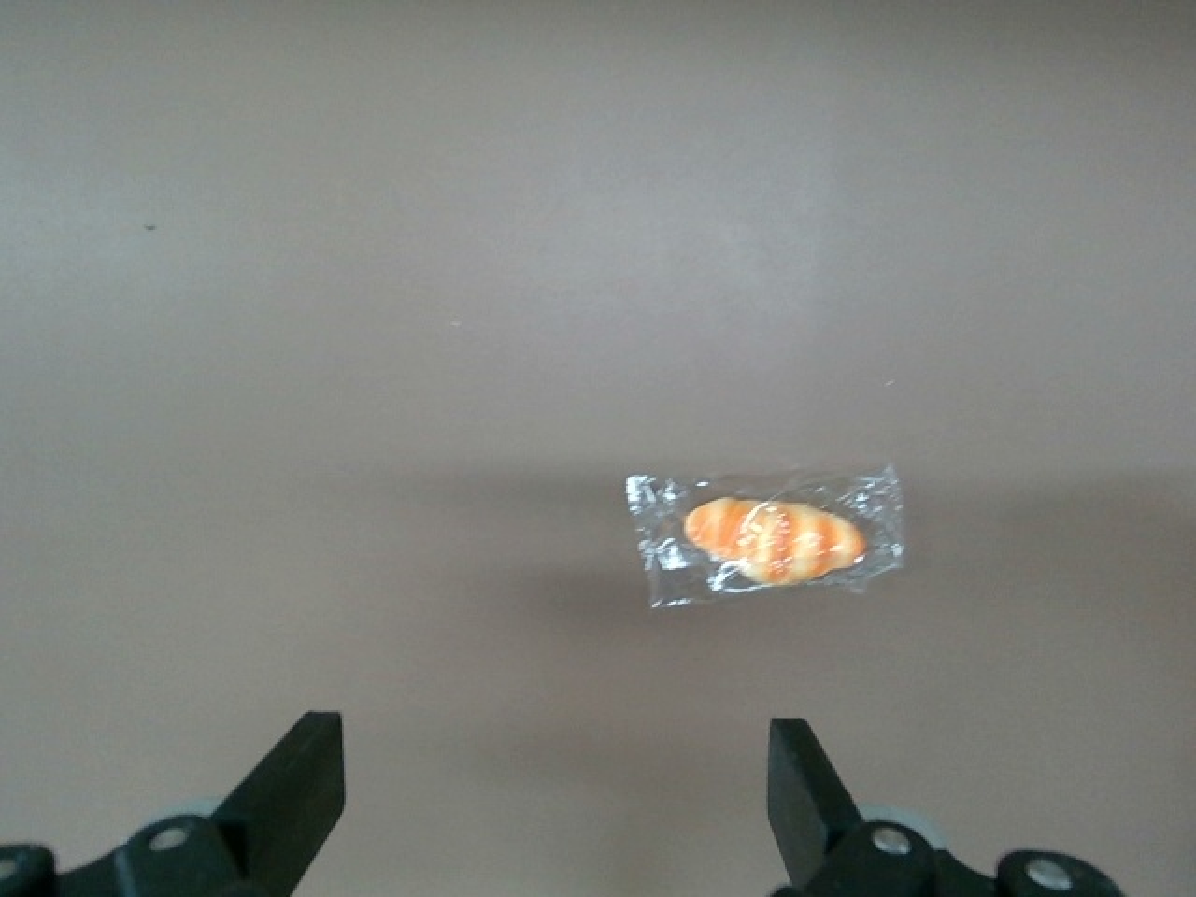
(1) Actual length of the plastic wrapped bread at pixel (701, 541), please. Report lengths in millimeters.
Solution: 199mm
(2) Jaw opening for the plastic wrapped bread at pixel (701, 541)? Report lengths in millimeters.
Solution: 84mm
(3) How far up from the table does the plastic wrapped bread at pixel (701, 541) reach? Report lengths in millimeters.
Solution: 33mm
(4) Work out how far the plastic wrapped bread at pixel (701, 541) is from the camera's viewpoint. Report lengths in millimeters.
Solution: 549mm
